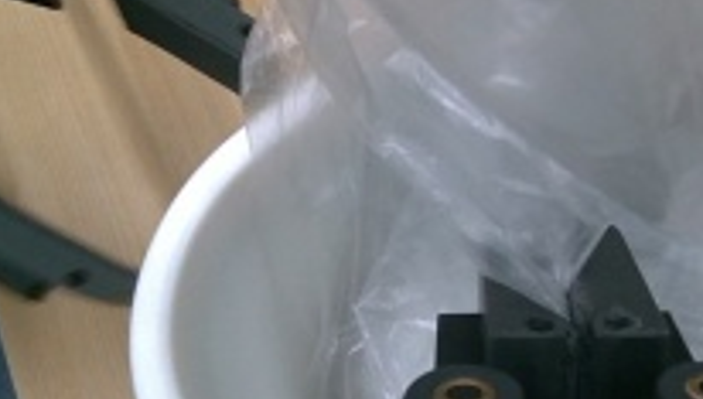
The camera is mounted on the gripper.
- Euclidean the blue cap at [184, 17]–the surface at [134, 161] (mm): no blue cap in view
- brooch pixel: not in view
- farther item, the surface at [602, 339] vs the bin at [189, 329]: bin at [189, 329]
